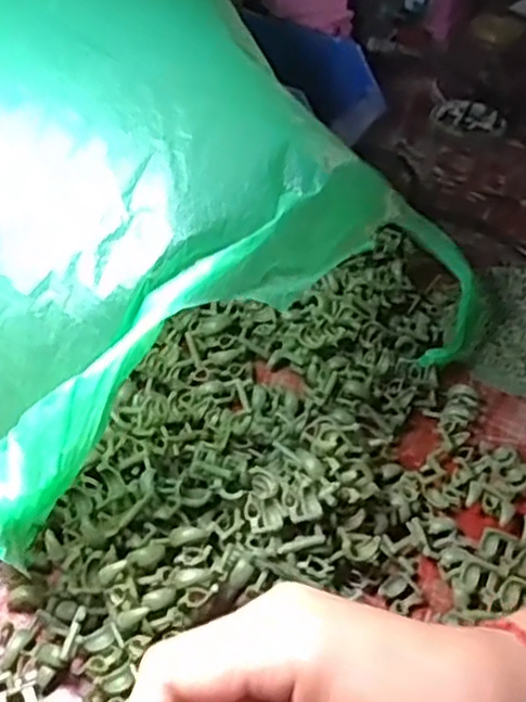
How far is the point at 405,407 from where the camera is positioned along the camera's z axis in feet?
1.441

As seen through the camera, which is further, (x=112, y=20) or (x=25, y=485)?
(x=112, y=20)

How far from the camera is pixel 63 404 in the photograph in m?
0.267

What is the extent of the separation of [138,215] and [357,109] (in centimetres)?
42.3

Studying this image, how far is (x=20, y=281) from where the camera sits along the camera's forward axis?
27.3 centimetres

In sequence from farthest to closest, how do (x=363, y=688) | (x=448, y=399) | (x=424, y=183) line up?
(x=424, y=183)
(x=448, y=399)
(x=363, y=688)

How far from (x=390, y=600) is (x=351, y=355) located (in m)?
0.142

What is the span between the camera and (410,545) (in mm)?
374

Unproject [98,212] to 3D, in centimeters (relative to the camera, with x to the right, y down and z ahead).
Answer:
(-6.2, -5.2, 27.4)

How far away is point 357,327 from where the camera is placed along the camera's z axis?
44.2 cm

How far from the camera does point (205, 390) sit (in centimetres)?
42.8

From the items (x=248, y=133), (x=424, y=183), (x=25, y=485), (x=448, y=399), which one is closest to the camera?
(x=25, y=485)

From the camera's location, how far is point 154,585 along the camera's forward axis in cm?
32.4

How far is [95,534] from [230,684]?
0.119 meters

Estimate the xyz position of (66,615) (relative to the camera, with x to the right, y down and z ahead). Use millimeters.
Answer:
(-86, 116, 323)

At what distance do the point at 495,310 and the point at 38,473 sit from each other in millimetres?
330

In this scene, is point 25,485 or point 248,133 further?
point 248,133

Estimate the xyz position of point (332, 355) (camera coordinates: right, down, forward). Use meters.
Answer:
(0.039, 0.002, 0.430)

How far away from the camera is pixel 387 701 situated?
222 mm

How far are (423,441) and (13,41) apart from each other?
302 mm

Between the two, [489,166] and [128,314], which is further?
[489,166]

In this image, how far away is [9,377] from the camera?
283 mm

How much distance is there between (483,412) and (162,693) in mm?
290
